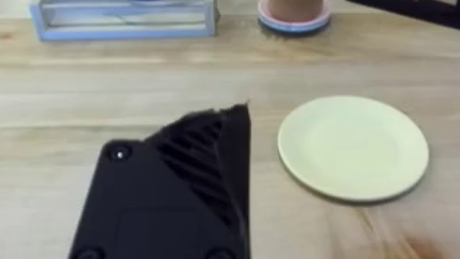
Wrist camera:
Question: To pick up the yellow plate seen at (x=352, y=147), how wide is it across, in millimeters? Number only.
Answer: 114

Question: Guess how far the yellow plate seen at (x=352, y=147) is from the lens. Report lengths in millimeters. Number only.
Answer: 413

